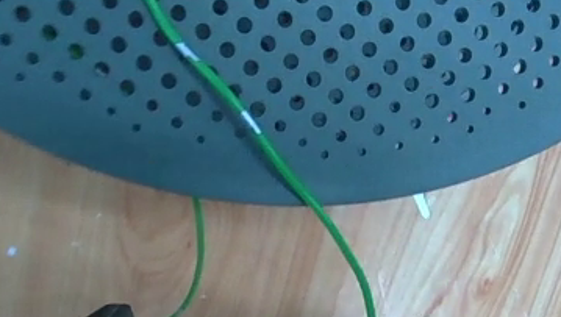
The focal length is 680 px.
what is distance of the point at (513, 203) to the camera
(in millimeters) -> 191 mm
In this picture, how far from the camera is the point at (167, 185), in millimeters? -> 109 mm
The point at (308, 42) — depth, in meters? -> 0.112 m
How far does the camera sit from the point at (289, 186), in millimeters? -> 112 mm
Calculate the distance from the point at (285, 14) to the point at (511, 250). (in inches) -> 4.5 in
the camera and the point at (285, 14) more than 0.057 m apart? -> yes
